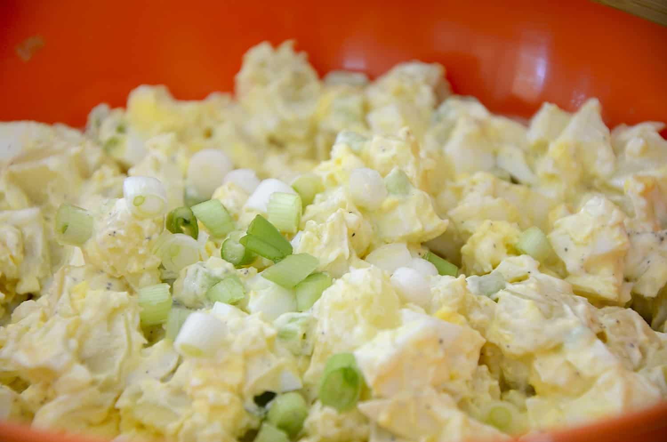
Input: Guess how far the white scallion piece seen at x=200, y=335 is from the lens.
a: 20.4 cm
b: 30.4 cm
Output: a
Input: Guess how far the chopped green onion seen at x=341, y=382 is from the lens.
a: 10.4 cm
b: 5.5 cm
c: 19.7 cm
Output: c
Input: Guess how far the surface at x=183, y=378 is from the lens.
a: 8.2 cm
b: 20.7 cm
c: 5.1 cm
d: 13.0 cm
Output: b
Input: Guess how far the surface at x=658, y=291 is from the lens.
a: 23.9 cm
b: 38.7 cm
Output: a
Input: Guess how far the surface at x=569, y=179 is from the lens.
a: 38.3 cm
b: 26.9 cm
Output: b
